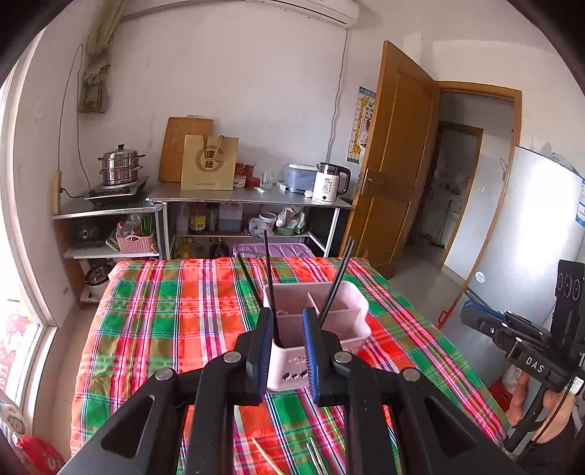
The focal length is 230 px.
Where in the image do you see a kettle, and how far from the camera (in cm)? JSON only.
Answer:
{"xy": [329, 183], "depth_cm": 125.7}

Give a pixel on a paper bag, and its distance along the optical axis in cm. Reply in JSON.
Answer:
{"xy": [210, 163], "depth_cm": 114.0}

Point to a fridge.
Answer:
(523, 227)

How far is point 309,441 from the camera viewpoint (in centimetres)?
23.4

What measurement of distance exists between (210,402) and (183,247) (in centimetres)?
157.2

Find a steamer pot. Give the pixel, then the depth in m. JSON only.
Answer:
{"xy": [121, 166], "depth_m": 0.899}

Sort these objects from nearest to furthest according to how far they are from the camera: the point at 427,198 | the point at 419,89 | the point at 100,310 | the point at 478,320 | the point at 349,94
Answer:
the point at 478,320 → the point at 100,310 → the point at 419,89 → the point at 349,94 → the point at 427,198

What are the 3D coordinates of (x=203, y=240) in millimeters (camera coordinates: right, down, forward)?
(-625, -110, 1537)

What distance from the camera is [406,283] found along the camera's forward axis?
212.3cm

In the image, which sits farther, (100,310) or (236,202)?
(236,202)

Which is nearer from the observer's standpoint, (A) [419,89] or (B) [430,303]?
(A) [419,89]

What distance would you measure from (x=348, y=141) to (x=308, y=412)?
72.94 inches

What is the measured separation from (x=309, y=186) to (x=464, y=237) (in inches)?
88.27

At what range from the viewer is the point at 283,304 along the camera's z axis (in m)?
0.335

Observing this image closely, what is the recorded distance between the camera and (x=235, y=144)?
1.144 meters

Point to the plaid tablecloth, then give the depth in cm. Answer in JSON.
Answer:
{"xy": [183, 329], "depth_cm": 37.4}

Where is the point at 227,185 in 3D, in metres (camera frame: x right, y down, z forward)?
(-0.368, -0.416, 1.248)

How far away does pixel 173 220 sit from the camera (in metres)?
1.306

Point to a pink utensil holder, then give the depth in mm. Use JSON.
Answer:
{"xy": [345, 326], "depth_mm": 337}

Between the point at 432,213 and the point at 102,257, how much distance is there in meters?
4.223

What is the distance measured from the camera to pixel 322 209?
5.255 ft

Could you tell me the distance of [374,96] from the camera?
1.466 m

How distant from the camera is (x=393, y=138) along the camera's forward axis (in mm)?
1266
